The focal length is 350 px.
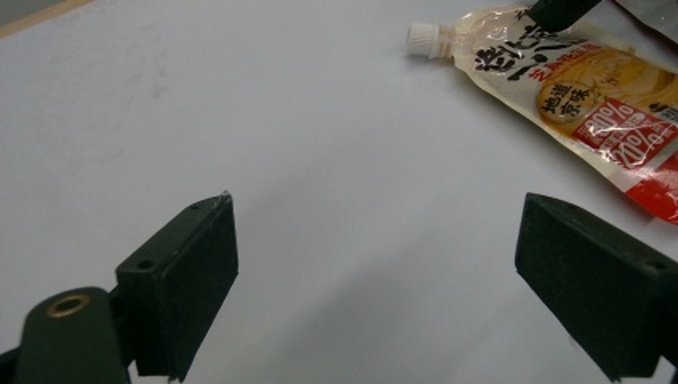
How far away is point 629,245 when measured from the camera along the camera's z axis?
0.223ft

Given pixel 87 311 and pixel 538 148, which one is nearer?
pixel 87 311

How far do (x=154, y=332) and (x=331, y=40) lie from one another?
0.223 meters

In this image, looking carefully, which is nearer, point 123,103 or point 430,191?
point 430,191

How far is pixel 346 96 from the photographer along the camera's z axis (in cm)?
20.9

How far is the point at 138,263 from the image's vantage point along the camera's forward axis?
0.211 feet

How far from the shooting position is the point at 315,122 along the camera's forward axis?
20.0cm

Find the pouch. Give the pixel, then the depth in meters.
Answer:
(576,103), 0.161 meters

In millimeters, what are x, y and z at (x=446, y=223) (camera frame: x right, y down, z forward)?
(49, 14, 155)

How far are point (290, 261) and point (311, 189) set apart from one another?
39 millimetres

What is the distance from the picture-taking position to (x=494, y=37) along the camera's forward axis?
21.1 centimetres

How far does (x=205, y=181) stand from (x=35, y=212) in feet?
0.321

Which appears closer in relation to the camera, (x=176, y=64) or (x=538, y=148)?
(x=538, y=148)

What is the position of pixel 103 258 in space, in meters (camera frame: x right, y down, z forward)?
(-0.115, 0.033, 0.168)

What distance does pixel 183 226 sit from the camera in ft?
0.259

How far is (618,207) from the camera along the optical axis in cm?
14.7

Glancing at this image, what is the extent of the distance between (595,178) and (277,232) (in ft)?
0.487

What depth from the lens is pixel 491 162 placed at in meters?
0.169
